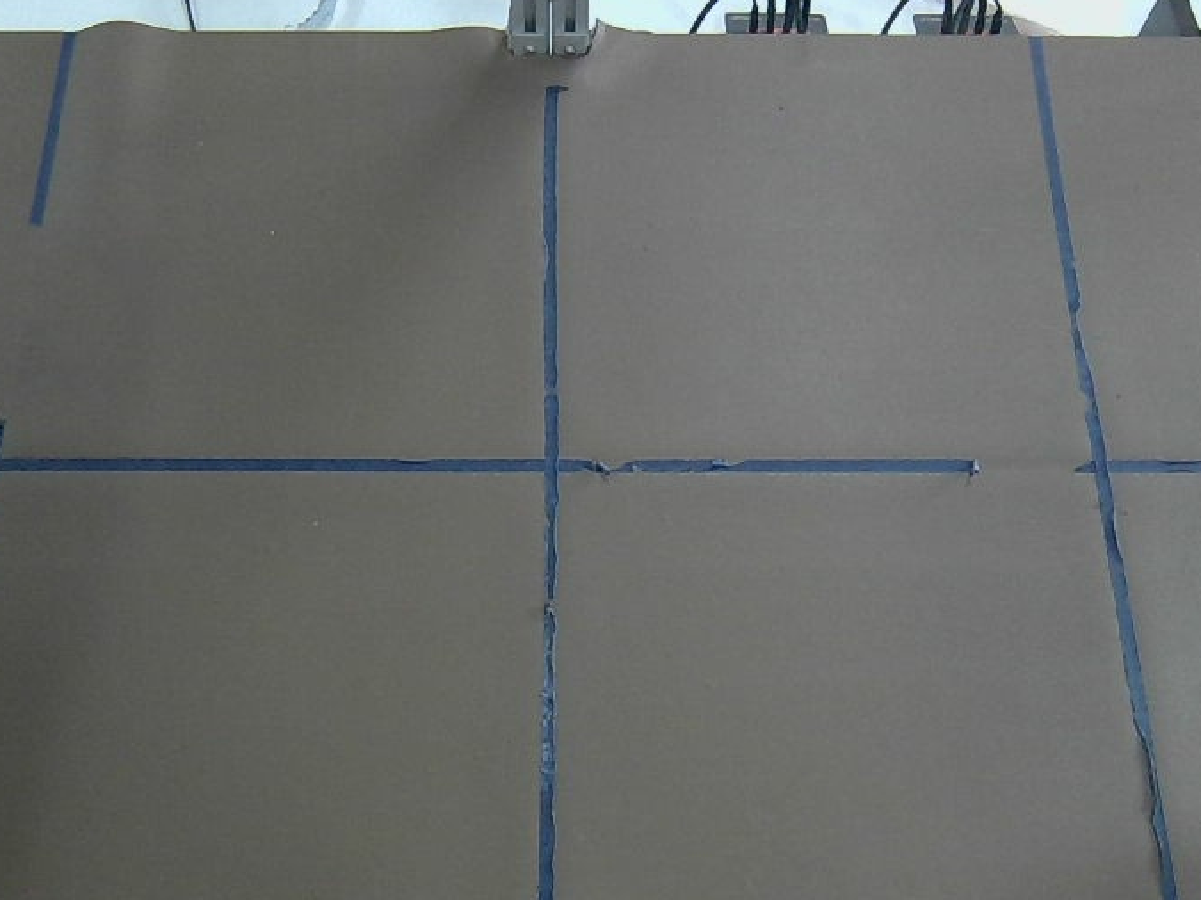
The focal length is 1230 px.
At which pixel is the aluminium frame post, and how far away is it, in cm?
(547, 15), 99.0 cm
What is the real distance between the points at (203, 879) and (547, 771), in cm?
23.1
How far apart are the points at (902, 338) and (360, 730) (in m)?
0.499
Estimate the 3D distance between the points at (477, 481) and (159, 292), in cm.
29.4
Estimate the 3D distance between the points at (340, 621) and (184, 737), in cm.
12.9
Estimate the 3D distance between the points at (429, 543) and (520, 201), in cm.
30.2
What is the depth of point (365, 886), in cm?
79.1
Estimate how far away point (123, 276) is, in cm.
95.0
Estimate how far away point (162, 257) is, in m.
0.958
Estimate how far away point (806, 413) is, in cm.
91.3
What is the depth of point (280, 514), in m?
0.884
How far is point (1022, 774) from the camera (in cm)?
82.2
